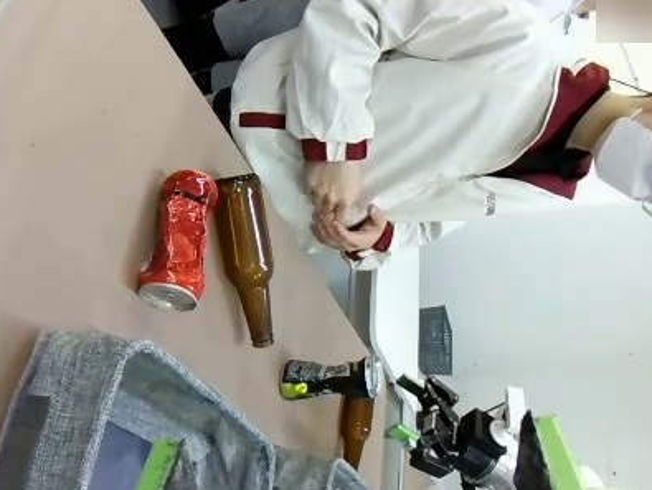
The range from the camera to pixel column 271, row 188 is 0.903 m.
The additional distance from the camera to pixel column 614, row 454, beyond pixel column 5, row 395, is 2.893 m.
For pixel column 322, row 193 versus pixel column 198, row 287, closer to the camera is pixel column 198, row 287.
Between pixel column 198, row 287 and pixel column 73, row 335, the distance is 0.150 m.
